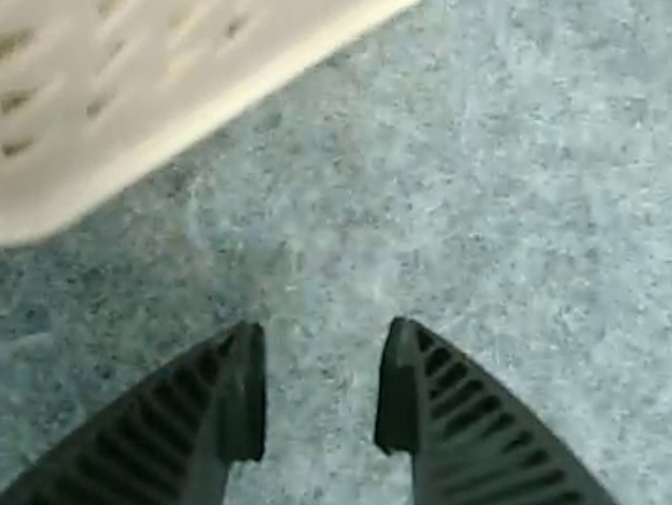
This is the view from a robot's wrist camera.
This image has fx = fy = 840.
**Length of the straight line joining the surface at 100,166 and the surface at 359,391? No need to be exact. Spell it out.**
sixty-eight millimetres

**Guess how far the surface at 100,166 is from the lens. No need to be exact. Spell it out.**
one hundred sixty-three millimetres

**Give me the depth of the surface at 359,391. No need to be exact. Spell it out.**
one hundred seventy-four millimetres

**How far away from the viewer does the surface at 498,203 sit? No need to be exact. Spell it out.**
one hundred ninety-five millimetres

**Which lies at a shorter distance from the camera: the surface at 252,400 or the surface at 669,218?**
the surface at 252,400

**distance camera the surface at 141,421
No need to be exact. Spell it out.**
one hundred five millimetres

